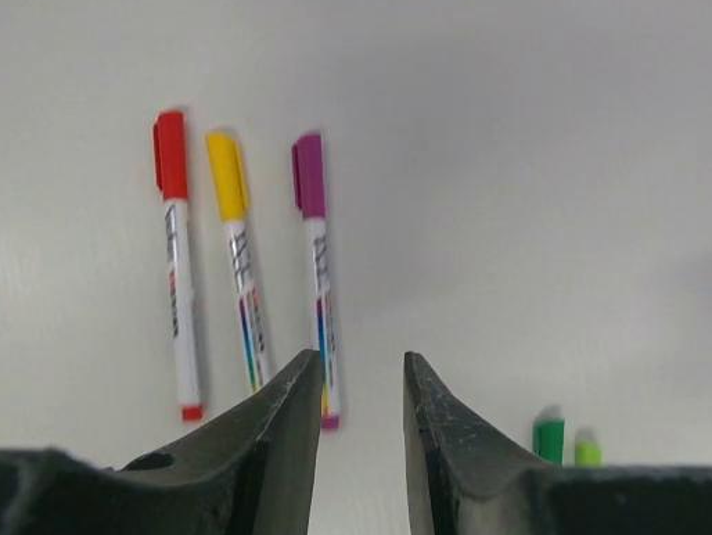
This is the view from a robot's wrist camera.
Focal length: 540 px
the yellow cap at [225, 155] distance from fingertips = 15 cm
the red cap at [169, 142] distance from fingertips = 17 cm
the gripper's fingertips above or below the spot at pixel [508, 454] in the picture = above
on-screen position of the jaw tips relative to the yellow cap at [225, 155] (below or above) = below
